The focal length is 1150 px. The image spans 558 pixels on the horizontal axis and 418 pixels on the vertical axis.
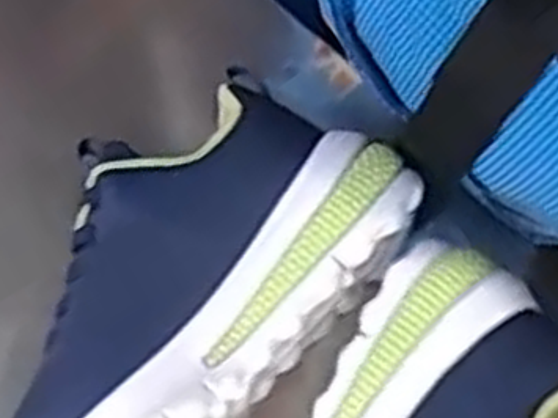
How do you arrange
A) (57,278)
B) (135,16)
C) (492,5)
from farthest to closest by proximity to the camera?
(135,16) > (57,278) > (492,5)

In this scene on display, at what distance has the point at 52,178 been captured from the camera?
56.4cm

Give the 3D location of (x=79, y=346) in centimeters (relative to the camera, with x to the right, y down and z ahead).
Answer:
(-8.1, 5.5, 46.0)

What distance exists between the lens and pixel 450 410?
1.498 ft

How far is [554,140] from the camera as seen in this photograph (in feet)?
1.50

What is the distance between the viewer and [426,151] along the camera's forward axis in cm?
50.3

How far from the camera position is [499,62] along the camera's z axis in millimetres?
440

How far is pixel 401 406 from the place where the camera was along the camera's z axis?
458 mm

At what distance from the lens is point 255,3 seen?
61.7cm

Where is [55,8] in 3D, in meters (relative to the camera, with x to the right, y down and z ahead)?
(-0.118, -0.106, 0.596)

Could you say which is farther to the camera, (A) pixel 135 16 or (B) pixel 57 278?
(A) pixel 135 16

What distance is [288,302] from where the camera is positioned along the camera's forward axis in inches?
18.56

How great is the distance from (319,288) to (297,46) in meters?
0.18

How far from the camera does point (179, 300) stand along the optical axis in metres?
0.47

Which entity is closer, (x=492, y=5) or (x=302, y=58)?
(x=492, y=5)

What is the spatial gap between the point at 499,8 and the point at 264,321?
15.2 centimetres

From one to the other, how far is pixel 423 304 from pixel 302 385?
0.12 metres

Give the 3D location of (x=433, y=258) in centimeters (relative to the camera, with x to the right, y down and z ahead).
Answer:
(6.2, 2.0, 48.2)

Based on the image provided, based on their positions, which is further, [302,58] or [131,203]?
[302,58]

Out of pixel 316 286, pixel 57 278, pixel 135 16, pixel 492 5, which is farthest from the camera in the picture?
pixel 135 16

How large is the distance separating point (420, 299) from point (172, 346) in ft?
0.34

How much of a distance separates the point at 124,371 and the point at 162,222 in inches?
2.76

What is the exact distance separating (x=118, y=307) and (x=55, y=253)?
0.311ft
